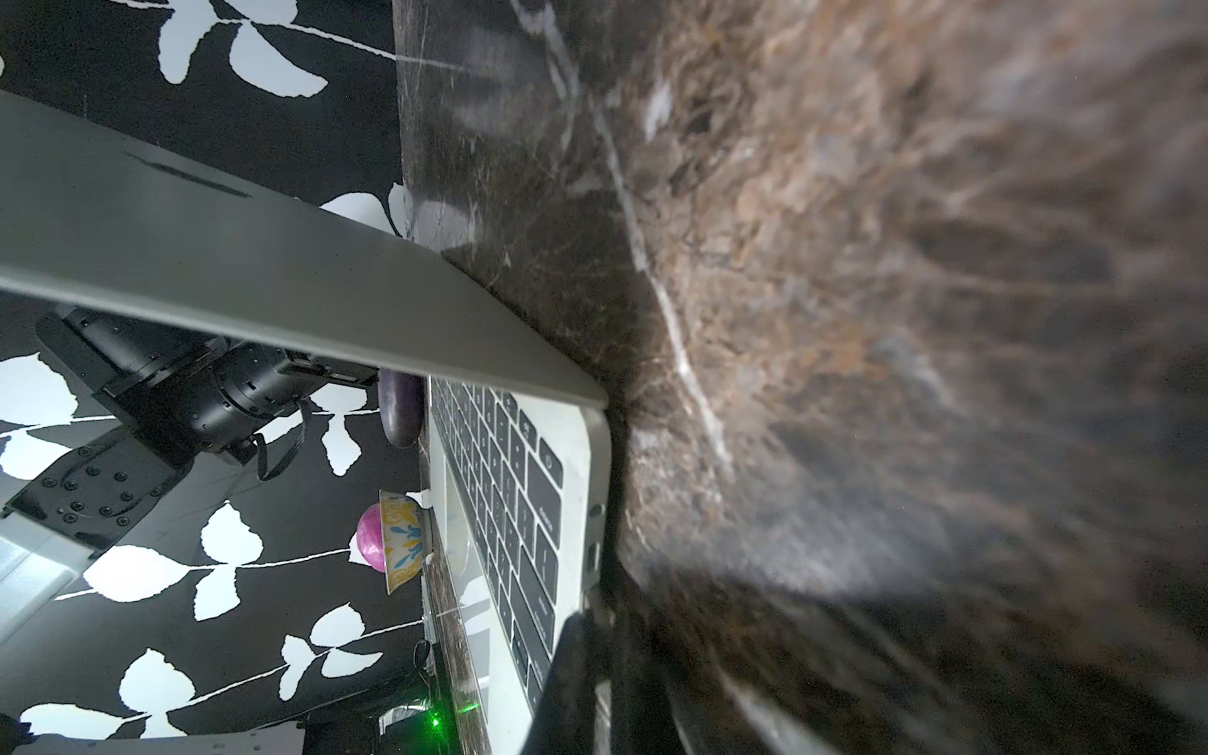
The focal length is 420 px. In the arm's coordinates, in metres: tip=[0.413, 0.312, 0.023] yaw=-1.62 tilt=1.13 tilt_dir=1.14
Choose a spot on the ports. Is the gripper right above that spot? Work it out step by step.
Ports: at (592, 556)
Where the gripper would land: (635, 618)
Offset right in the image ~ -0.009 m
Offset up in the image ~ 0.011 m
Image right, in the arm's axes = (cos(yaw), sin(yaw)) = (cos(-1.62), sin(-1.62)) = (-0.049, -0.999)
Image up, in the arm's axes = (-sin(yaw), cos(yaw)) = (0.999, -0.049)
Move = offset right * image right + offset up * image up = -0.009 * (-0.049, -0.999) + 0.011 * (0.999, -0.049) = (0.011, 0.008) m
Target = tip + move = (0.413, 0.312) + (0.011, 0.008) = (0.424, 0.320) m
Length of the move = sqrt(0.011**2 + 0.008**2) = 0.014 m
Lined up (within 0.02 m)? 0.014 < 0.02, so yes
